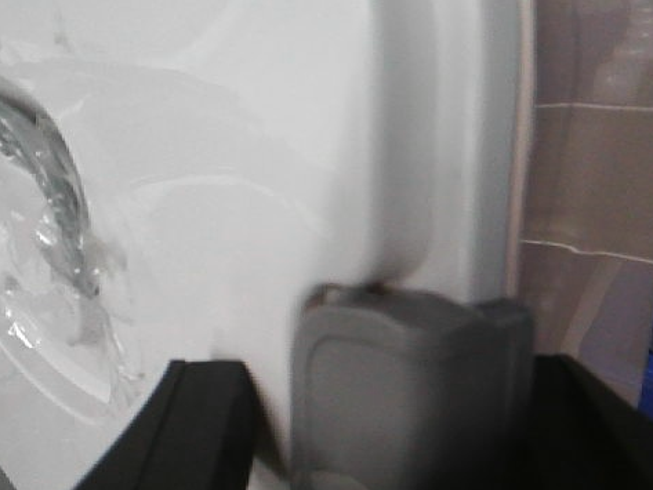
Question: Which one is more in the foreground, pixel x=318, y=84 or pixel x=639, y=363?
Answer: Pixel x=318, y=84.

Question: Which lies at a shorter distance from the camera: pixel x=152, y=196 or pixel x=225, y=409?
Answer: Pixel x=225, y=409.

Question: I'd like the distance from the camera to pixel x=500, y=276.
Answer: Approximately 8.5 centimetres.

Question: Under 14 centimetres from the camera, pixel x=206, y=483?
Answer: Yes.

